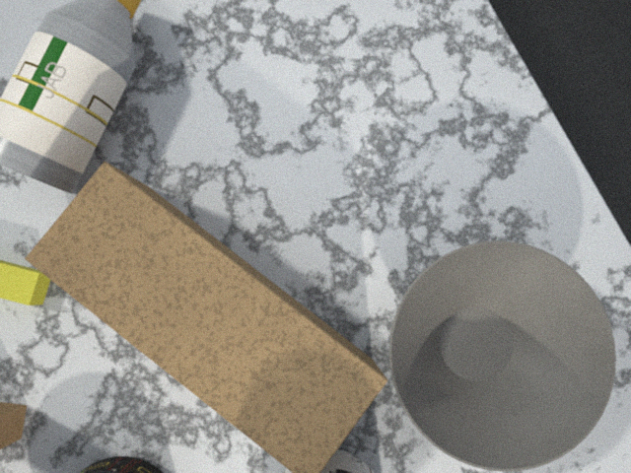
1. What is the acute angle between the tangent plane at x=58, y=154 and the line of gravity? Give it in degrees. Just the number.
35
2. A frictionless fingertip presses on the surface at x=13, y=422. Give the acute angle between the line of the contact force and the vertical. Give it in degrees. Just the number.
90
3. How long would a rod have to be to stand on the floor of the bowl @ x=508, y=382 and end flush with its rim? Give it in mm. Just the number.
46
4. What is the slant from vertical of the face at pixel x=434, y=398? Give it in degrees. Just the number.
42
